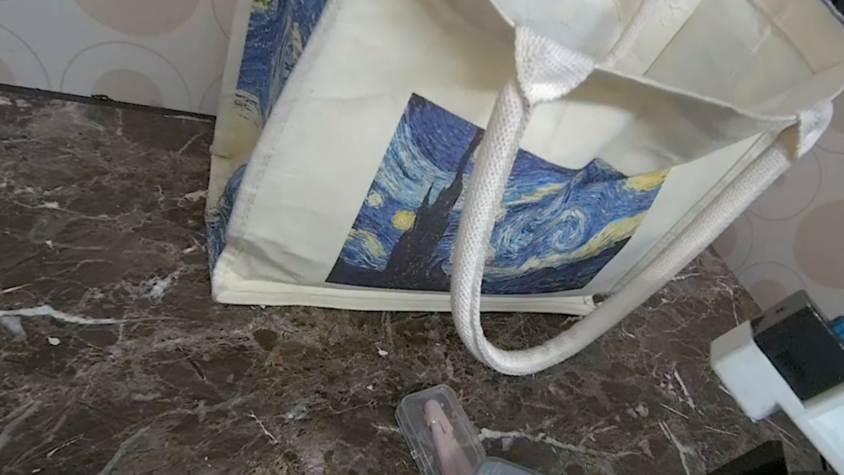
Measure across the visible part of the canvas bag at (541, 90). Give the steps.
Real size ≈ 33.3 cm
Opposite edges: (236, 14), (800, 155)
Apparent size = √((800 - 236)² + (155 - 14)²) = 581 px
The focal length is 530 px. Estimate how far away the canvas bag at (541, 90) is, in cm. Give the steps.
Distance = focal length · real size / apparent size = 530 · 33.3 / 581 = 30.4 cm
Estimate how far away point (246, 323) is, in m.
0.369
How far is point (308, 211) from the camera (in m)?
0.304
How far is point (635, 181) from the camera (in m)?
0.372
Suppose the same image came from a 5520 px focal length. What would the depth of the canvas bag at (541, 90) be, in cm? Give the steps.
Distance = focal length · real size / apparent size = 5520 · 33.3 / 581 = 316.4 cm
